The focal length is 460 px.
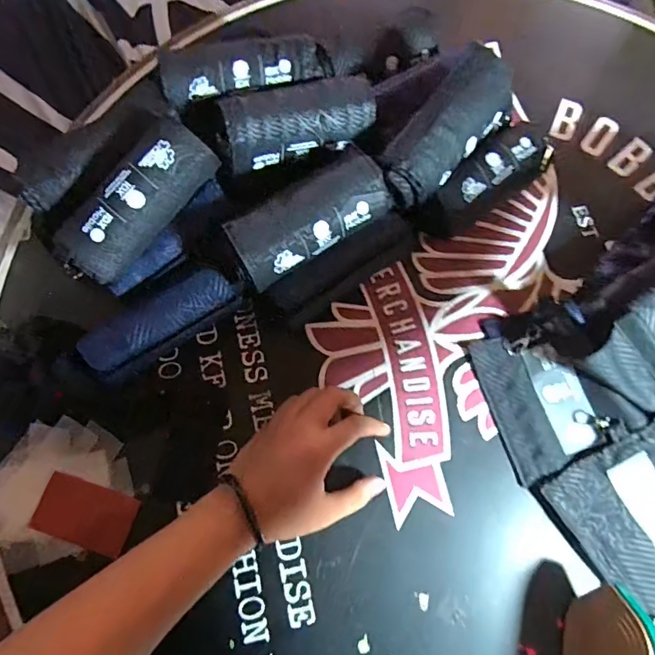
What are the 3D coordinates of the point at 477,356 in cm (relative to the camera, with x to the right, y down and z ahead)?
(14.8, 2.9, 45.6)

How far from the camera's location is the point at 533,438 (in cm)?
42.9

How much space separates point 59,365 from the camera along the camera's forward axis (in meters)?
0.43

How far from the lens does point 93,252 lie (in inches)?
14.85

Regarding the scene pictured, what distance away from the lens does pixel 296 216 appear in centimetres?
38.8

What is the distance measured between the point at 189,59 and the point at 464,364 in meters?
0.38

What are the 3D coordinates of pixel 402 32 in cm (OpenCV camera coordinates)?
(8.4, -32.9, 51.5)

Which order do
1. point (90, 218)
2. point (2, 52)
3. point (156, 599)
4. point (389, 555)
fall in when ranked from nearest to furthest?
point (156, 599)
point (90, 218)
point (389, 555)
point (2, 52)

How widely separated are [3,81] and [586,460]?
3.706 ft

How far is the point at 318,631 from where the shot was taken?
393 mm

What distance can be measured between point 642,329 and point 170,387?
1.420ft

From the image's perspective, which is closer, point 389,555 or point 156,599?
point 156,599

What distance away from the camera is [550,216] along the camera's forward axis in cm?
50.8

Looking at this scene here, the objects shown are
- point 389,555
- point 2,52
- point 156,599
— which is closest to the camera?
point 156,599

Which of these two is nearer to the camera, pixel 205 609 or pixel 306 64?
pixel 205 609

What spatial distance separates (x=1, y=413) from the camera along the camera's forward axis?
42.8 cm

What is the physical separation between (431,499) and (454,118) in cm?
34.8

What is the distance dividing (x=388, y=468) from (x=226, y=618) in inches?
7.43

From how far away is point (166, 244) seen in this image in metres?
0.43

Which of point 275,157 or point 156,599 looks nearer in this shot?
point 156,599

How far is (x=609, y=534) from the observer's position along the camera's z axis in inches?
15.94

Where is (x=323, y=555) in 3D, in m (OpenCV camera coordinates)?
(-0.004, 0.203, 0.409)

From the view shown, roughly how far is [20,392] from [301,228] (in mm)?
305
